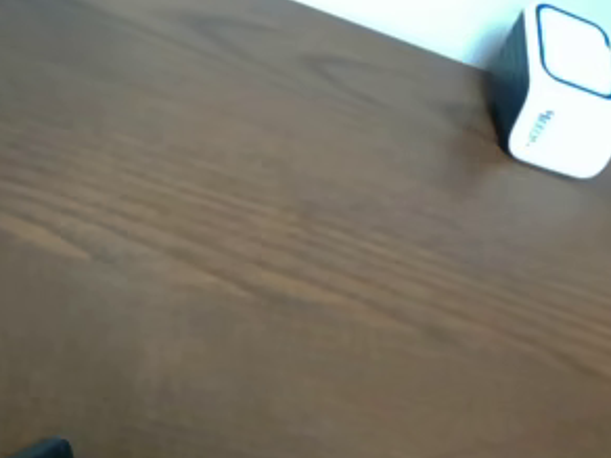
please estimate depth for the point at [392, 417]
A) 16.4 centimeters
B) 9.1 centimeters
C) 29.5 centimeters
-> C)
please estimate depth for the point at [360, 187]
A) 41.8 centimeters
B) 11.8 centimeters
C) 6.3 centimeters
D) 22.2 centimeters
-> A)
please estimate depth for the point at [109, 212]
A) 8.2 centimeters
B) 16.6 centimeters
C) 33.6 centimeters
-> C)
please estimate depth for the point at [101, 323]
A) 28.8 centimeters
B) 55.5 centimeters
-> A)
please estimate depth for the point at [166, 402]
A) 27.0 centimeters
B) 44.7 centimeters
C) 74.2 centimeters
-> A)
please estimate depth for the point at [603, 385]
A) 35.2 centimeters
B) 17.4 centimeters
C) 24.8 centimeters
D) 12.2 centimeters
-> A)
